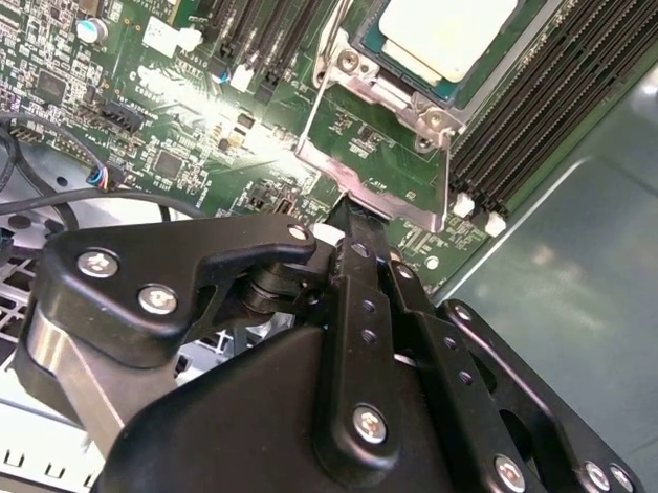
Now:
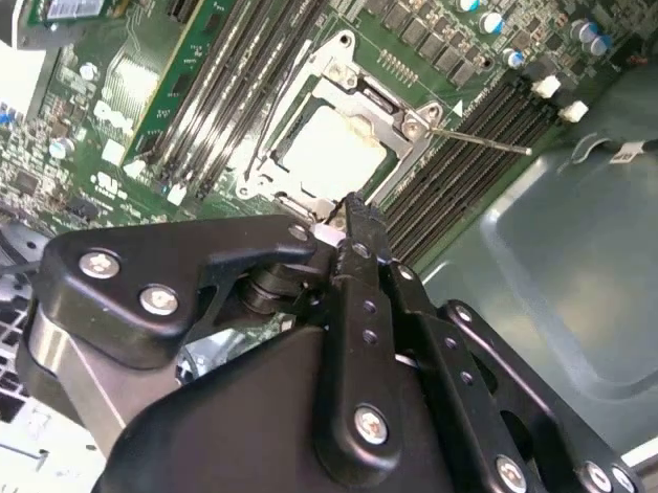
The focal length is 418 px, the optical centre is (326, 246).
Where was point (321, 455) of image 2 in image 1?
on the gripper
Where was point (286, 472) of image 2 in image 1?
on the gripper
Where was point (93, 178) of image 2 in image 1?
[133, 75]
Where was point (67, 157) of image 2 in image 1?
[99, 46]
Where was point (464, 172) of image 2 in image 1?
[615, 27]
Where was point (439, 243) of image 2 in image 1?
[571, 137]
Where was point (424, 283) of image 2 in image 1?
[551, 192]
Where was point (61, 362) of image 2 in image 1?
on the gripper
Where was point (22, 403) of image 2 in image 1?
hidden
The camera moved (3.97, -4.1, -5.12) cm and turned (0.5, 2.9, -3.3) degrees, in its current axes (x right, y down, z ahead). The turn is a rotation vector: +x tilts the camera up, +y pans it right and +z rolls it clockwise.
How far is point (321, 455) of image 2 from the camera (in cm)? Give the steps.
In image 1: it moves with the camera, so can't triangulate
Depth by eye ≈ 6.0 cm
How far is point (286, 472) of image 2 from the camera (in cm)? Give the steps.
In image 1: it moves with the camera, so can't triangulate
Depth by eye ≈ 5.7 cm
